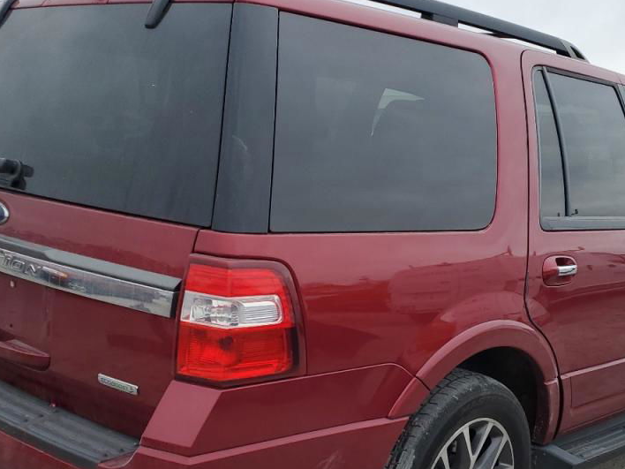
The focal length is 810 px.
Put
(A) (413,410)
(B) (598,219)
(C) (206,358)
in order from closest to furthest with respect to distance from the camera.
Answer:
(C) (206,358)
(A) (413,410)
(B) (598,219)

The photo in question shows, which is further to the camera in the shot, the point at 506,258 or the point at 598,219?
the point at 598,219

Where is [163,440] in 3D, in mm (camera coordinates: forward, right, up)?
(1940, -359, -498)

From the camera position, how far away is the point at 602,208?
3.18 meters

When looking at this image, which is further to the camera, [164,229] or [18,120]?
[18,120]

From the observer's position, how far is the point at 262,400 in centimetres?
201

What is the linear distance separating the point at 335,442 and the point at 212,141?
86 cm

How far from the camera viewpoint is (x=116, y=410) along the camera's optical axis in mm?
2172

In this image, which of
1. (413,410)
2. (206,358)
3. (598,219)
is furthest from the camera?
(598,219)

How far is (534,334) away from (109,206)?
1499mm

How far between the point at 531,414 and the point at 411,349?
960mm

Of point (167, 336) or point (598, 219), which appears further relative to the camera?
point (598, 219)

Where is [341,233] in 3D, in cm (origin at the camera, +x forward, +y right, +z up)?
(219, 8, 0)

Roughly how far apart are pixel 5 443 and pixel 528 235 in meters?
1.77

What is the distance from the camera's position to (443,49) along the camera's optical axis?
266 centimetres

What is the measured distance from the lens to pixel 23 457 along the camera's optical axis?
87.2 inches

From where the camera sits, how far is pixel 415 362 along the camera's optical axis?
7.67 ft

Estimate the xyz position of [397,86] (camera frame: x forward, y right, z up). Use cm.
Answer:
(248, 26, 44)

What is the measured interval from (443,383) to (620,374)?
1.16 meters

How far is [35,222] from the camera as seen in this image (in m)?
2.30

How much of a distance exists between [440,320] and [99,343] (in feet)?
3.21

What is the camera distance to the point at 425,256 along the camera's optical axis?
238 cm

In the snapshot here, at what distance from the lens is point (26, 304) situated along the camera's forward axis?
92.6 inches
